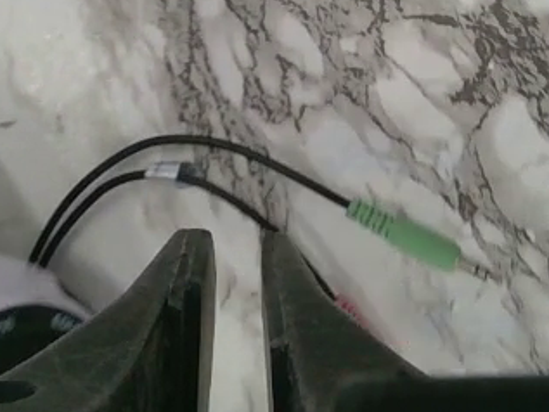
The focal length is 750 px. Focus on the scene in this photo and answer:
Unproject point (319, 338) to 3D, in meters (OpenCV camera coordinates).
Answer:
(0.005, 0.016, 0.091)

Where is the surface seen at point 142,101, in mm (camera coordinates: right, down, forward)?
(-42, -33, 235)

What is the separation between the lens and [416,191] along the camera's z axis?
22.1 cm

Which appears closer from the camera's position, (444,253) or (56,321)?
(56,321)

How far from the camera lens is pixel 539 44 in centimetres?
20.7

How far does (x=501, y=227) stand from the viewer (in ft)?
0.714

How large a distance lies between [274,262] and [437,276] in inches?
4.34

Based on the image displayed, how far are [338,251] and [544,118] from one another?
0.232 feet

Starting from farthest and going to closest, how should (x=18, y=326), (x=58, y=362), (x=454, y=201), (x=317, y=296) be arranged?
(x=454, y=201) → (x=18, y=326) → (x=317, y=296) → (x=58, y=362)

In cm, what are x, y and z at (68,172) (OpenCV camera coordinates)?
(-6.7, -1.1, 24.4)

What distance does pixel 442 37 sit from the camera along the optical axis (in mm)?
212

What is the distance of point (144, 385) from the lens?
7.7 cm

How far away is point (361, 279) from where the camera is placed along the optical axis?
0.229 metres

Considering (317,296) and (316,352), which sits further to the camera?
(317,296)

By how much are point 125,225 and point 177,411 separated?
15.0 cm

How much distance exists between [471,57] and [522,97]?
0.018 metres

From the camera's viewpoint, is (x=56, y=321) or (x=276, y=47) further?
(x=276, y=47)

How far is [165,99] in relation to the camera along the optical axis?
0.764 feet

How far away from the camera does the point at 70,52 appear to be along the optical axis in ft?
0.778

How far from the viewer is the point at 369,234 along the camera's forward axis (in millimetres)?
226

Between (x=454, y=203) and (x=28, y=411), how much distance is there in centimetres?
17.1

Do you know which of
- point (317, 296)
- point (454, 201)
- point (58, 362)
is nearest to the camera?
point (58, 362)

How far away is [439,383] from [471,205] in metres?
0.190
